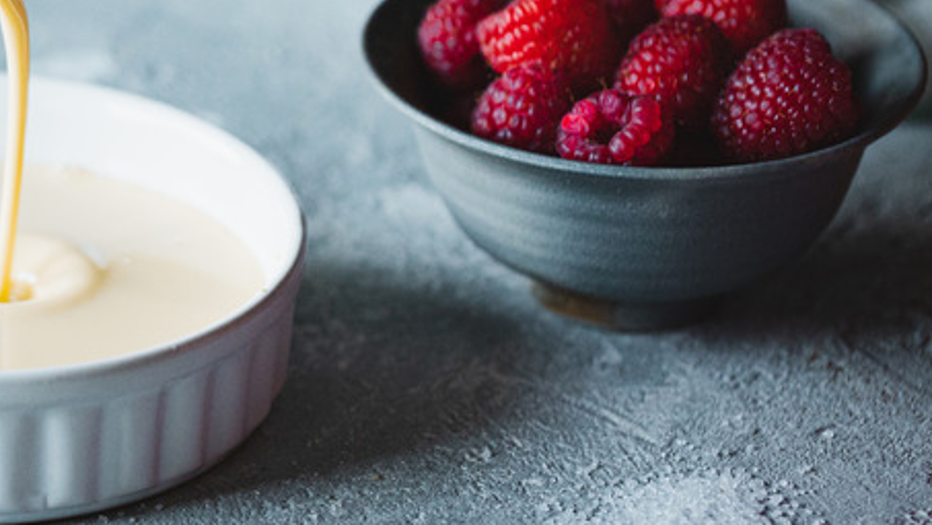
Question: Give your best guess for how wide the raspberry at pixel x=784, y=99 is. Report lengths in centimeters. Answer in JSON.
Answer: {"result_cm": 2.2}

Question: How long is the bowl foot in actual size (centimeters)? Answer in JSON.
Answer: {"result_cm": 3.4}

